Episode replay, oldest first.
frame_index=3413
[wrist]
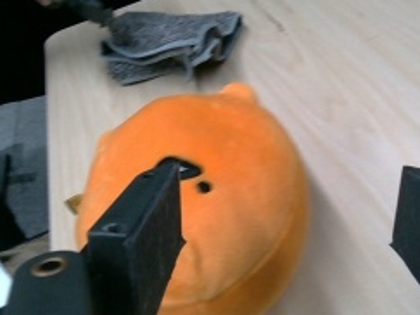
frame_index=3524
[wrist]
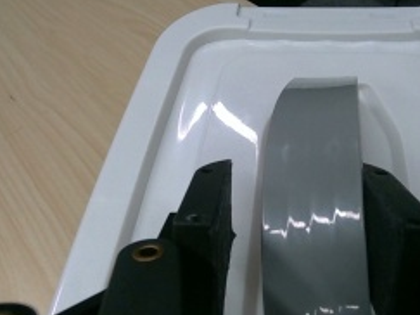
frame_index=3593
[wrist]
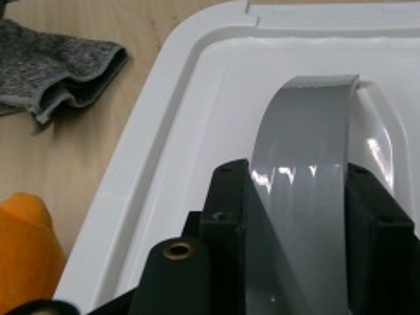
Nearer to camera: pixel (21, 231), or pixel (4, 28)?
Going with pixel (21, 231).
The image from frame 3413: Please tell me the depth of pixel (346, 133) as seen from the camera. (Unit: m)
That's 0.285 meters.
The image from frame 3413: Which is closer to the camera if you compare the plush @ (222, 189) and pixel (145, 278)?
Pretty sure it's pixel (145, 278).
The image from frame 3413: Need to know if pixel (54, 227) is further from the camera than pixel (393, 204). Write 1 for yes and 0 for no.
1
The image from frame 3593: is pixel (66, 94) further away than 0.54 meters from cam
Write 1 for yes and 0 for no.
0
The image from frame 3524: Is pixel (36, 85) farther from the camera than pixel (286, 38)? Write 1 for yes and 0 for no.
1
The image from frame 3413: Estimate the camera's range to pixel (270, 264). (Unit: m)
0.159 meters, roughly.
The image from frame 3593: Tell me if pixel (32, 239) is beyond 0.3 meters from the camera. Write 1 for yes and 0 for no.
0
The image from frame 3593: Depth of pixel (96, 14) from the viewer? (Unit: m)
0.446 meters, roughly.
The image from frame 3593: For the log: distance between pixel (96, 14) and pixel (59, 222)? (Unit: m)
Roughly 0.258 meters in a straight line.
